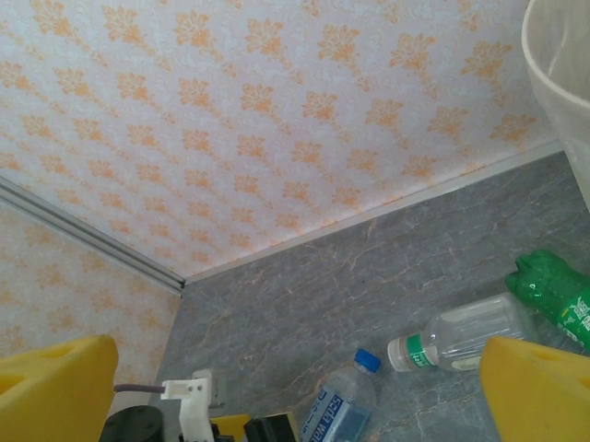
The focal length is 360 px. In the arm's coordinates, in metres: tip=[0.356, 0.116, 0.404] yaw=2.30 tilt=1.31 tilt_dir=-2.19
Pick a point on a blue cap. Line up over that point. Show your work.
Blue cap: at (370, 361)
Where the gripper would land: below the picture
Offset right in the picture: about -0.160 m
Offset up in the picture: about 0.155 m
Picture right, in the arm's axes = (cos(yaw), sin(yaw)) = (cos(2.30), sin(2.30)) = (-0.666, 0.746)
Picture up, in the arm's axes = (-sin(yaw), cos(yaw)) = (-0.746, -0.666)
Move = offset right * picture right + offset up * picture up = -0.160 * (-0.666, 0.746) + 0.155 * (-0.746, -0.666) = (-0.009, -0.223) m
Goal = tip + move = (0.356, 0.116) + (-0.009, -0.223) = (0.347, -0.107) m
Distance to move = sqrt((-0.009)^2 + (-0.223)^2) = 0.223 m
Lined up before moving (within 0.02 m)? 0.223 >= 0.02, so no
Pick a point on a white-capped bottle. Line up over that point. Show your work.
White-capped bottle: at (452, 343)
Where the gripper would land: below the picture
Offset right in the picture: about -0.048 m
Offset up in the picture: about 0.142 m
Picture right, in the arm's axes = (cos(yaw), sin(yaw)) = (cos(2.30), sin(2.30)) = (-0.666, 0.746)
Picture up, in the arm's axes = (-sin(yaw), cos(yaw)) = (-0.746, -0.666)
Move = offset right * picture right + offset up * picture up = -0.048 * (-0.666, 0.746) + 0.142 * (-0.746, -0.666) = (-0.074, -0.130) m
Goal = tip + move = (0.356, 0.116) + (-0.074, -0.130) = (0.282, -0.014) m
Distance to move = sqrt((-0.074)^2 + (-0.130)^2) = 0.150 m
Lined up before moving (within 0.02 m)? 0.150 >= 0.02, so no
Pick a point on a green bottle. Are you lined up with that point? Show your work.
Green bottle: at (546, 284)
Where the gripper would land: below the picture
Offset right in the picture: about 0.063 m
Offset up in the picture: about 0.169 m
Picture right, in the arm's axes = (cos(yaw), sin(yaw)) = (cos(2.30), sin(2.30)) = (-0.666, 0.746)
Picture up, in the arm's axes = (-sin(yaw), cos(yaw)) = (-0.746, -0.666)
Move = offset right * picture right + offset up * picture up = 0.063 * (-0.666, 0.746) + 0.169 * (-0.746, -0.666) = (-0.168, -0.066) m
Goal = tip + move = (0.356, 0.116) + (-0.168, -0.066) = (0.188, 0.050) m
Distance to move = sqrt((-0.168)^2 + (-0.066)^2) = 0.180 m
Lined up (within 0.02 m)? 0.180 >= 0.02, so no
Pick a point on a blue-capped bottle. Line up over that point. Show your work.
Blue-capped bottle: at (345, 404)
Where the gripper would land: below the picture
Offset right in the picture: about -0.191 m
Offset up in the picture: about 0.104 m
Picture right, in the arm's axes = (cos(yaw), sin(yaw)) = (cos(2.30), sin(2.30)) = (-0.666, 0.746)
Picture up, in the arm's axes = (-sin(yaw), cos(yaw)) = (-0.746, -0.666)
Move = offset right * picture right + offset up * picture up = -0.191 * (-0.666, 0.746) + 0.104 * (-0.746, -0.666) = (0.050, -0.212) m
Goal = tip + move = (0.356, 0.116) + (0.050, -0.212) = (0.406, -0.096) m
Distance to move = sqrt(0.050^2 + (-0.212)^2) = 0.218 m
Lined up before moving (within 0.02 m)? 0.218 >= 0.02, so no
